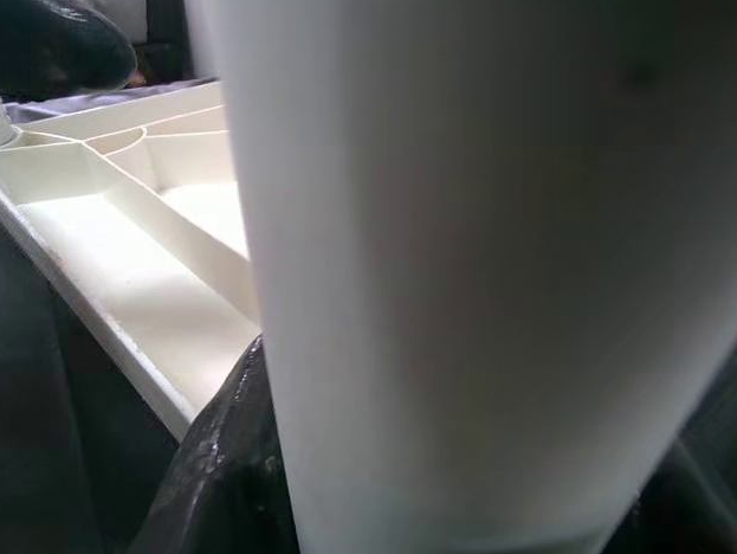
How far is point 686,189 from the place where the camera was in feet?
0.149

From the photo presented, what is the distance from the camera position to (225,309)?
0.165 m

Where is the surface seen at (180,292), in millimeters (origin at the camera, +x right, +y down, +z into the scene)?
(-68, 6, 173)

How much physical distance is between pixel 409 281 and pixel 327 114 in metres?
0.019

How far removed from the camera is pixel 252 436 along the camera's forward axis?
0.198 ft

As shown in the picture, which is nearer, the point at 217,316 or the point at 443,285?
the point at 443,285

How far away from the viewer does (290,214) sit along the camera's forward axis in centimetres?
5.5

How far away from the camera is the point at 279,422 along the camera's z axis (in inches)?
2.42

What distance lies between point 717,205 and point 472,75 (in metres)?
0.027

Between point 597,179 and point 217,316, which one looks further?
point 217,316

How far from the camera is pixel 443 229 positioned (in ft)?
0.158

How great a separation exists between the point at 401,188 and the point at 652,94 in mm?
24

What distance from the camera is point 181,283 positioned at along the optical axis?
0.586 ft

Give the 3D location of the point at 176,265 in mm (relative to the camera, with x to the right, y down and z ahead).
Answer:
(-76, -5, 189)

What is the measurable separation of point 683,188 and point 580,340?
18 millimetres

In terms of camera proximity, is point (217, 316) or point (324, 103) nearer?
point (324, 103)

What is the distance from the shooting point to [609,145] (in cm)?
4.3

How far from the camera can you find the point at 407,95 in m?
0.045

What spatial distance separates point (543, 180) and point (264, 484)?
0.047 meters

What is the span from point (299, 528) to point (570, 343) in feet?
0.138

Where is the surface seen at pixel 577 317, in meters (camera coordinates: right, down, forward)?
(0.022, 0.004, 0.051)
